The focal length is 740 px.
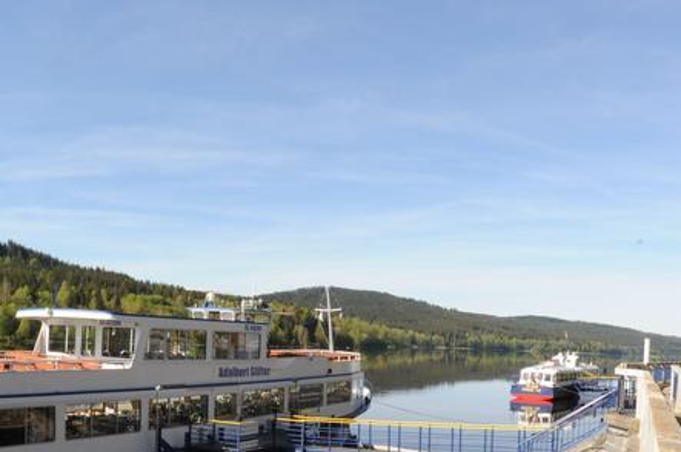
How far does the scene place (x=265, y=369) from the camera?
1101 inches

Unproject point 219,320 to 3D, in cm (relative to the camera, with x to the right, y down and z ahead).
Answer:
(-457, 355, 2692)

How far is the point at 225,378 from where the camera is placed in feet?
84.8

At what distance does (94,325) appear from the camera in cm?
2350

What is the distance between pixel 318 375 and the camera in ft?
103

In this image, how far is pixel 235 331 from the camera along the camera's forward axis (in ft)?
88.0

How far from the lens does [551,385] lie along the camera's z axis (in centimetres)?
5435

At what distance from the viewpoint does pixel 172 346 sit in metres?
24.3

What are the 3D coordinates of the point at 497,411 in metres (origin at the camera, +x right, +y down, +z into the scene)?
(11.86, 14.59, 58.39)

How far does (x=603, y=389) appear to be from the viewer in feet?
151

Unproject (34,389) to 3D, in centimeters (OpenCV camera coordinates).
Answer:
(-848, 450, 1902)

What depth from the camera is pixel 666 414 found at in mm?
15633
